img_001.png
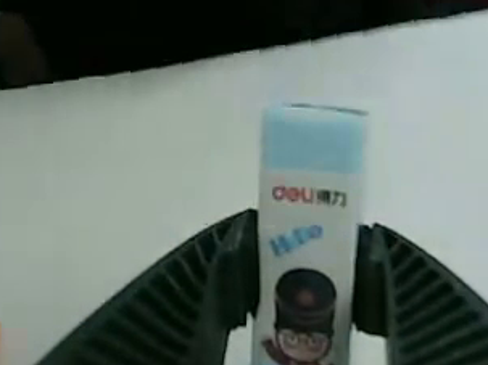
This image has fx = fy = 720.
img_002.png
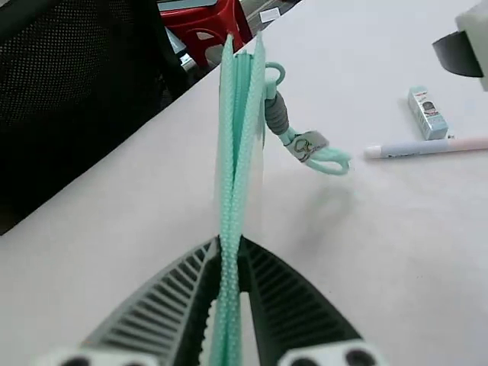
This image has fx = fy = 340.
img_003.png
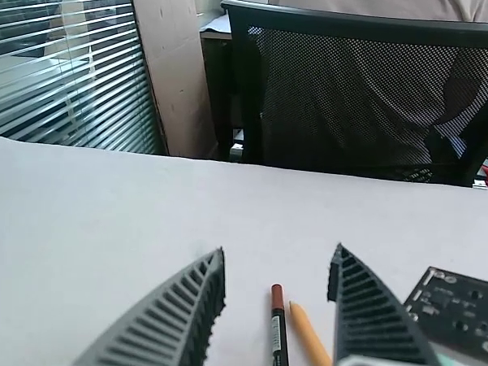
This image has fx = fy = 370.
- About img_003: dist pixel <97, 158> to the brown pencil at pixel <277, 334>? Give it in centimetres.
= 35.9
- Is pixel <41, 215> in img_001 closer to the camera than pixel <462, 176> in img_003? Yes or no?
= yes
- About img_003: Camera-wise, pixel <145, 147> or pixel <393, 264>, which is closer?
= pixel <393, 264>
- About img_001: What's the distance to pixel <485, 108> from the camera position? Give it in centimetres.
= 48.9
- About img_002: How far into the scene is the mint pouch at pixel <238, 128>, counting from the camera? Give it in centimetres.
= 16.0
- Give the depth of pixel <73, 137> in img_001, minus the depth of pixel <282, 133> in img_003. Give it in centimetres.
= -16.3
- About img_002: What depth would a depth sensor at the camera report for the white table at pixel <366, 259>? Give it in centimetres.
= 29.6
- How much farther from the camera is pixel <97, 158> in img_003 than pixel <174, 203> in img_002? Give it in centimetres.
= 12.1
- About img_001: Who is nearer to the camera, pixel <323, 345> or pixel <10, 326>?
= pixel <323, 345>
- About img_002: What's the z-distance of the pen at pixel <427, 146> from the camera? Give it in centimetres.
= 32.9
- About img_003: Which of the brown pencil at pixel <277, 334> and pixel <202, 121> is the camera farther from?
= pixel <202, 121>
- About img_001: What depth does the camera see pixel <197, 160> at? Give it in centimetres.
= 51.8
